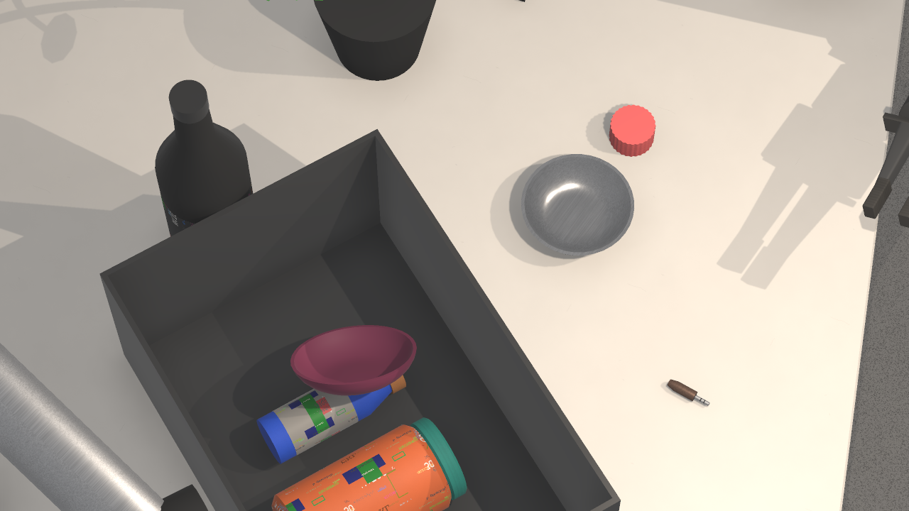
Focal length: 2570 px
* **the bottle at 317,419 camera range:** 2.17 metres.
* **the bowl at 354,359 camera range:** 2.20 metres.
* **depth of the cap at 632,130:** 2.30 metres.
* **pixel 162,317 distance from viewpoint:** 2.20 metres.
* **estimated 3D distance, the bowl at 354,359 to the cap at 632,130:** 0.33 metres.
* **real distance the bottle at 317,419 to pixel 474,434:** 0.14 metres.
